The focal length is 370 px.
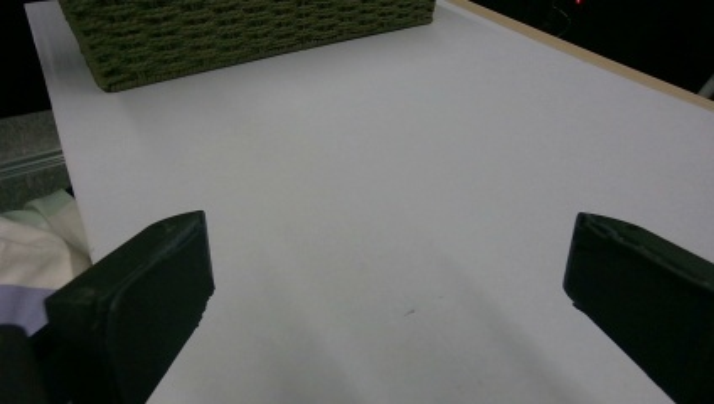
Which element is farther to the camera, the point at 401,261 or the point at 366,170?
the point at 366,170

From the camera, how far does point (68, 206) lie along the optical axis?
10.95 inches

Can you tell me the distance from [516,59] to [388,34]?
14.9 cm

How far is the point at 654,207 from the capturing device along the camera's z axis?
24.2 centimetres

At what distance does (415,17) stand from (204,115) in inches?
11.48

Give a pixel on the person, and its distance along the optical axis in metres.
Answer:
(32, 244), 0.224 metres

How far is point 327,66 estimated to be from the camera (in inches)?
14.38

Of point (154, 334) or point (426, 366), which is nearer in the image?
point (154, 334)

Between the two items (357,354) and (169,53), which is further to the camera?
(169,53)

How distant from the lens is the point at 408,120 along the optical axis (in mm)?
302

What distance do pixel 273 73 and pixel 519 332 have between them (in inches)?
11.81

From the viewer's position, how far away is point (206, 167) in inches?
9.71

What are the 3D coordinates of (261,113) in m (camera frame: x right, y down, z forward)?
(-0.077, -0.072, 0.298)

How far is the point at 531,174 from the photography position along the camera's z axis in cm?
26.0

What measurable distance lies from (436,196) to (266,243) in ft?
0.36

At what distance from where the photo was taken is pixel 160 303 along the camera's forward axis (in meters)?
0.07

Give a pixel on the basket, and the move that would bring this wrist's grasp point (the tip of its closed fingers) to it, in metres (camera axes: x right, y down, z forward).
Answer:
(253, 32), offset (-0.107, -0.168, 0.235)

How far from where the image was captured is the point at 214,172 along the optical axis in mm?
243

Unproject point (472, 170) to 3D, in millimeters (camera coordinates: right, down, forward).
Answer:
(82, -22, 259)
